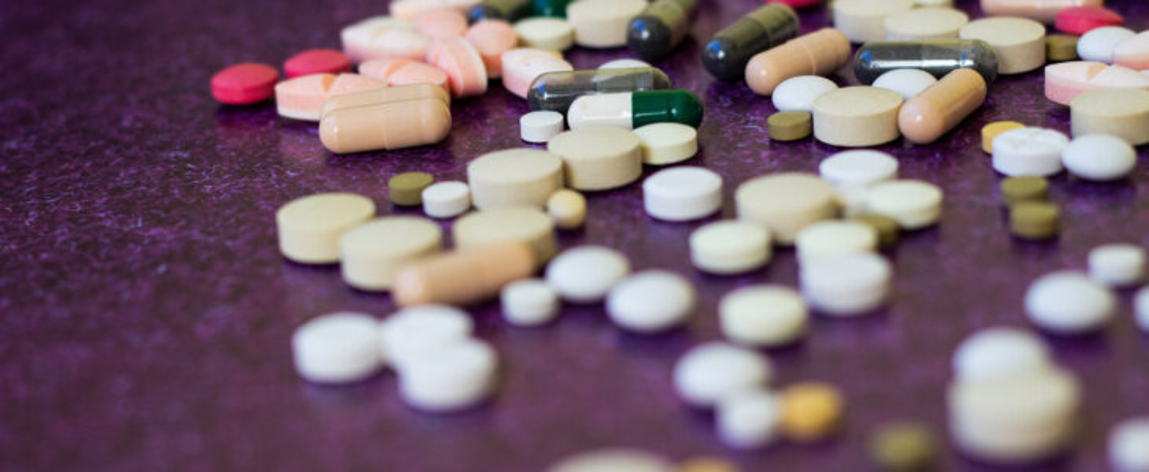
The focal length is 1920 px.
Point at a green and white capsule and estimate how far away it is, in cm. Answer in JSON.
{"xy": [635, 109], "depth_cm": 25.3}
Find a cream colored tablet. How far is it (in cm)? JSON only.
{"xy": [386, 249], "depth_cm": 21.8}
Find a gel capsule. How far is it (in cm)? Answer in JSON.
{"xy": [926, 57], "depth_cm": 26.2}
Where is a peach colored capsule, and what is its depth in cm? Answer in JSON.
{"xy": [798, 60], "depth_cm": 26.9}
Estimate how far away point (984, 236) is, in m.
0.221
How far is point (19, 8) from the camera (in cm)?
35.7
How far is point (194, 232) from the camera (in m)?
0.241
